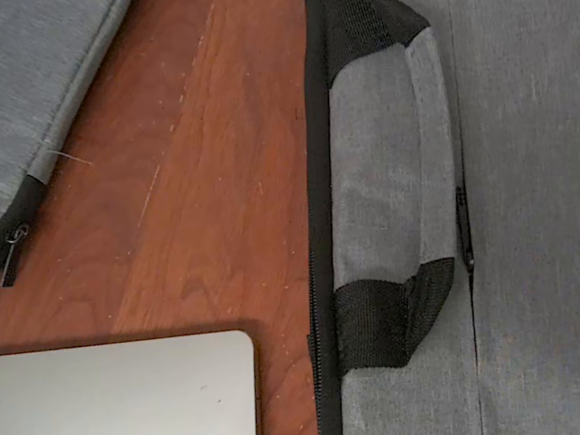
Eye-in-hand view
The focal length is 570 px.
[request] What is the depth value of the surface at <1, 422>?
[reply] 32.1 cm
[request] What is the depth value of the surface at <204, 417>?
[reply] 29.0 cm
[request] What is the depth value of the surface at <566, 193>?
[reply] 25.0 cm
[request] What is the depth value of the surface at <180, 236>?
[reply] 33.6 cm
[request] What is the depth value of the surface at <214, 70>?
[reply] 37.3 cm
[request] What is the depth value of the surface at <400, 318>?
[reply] 24.4 cm
